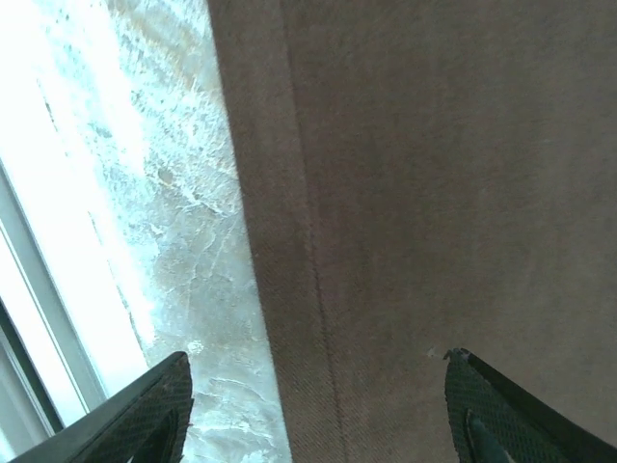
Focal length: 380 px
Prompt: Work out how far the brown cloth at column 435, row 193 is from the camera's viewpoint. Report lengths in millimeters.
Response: Roughly 129 mm from the viewpoint.

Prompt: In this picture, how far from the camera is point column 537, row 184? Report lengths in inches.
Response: It's 5.4 in away.

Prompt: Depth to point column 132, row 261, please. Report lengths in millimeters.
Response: 113 mm, roughly.

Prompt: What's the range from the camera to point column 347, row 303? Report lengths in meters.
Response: Depth: 0.132 m.

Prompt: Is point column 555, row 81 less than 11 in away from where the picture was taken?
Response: yes

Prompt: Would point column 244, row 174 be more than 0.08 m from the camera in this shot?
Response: yes

